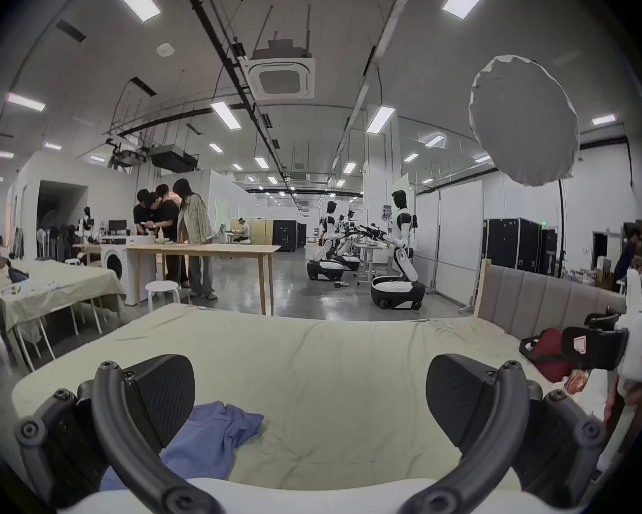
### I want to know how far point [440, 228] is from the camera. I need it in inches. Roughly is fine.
Approx. 122 in.

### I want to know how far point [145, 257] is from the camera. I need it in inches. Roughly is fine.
Approx. 77 in.

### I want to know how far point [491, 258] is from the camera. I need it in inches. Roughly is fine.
Approx. 131 in.

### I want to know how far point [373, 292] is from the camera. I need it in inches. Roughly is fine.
Approx. 104 in.

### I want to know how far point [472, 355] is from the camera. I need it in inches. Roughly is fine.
Approx. 26 in.

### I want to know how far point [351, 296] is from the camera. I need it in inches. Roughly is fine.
Approx. 121 in.

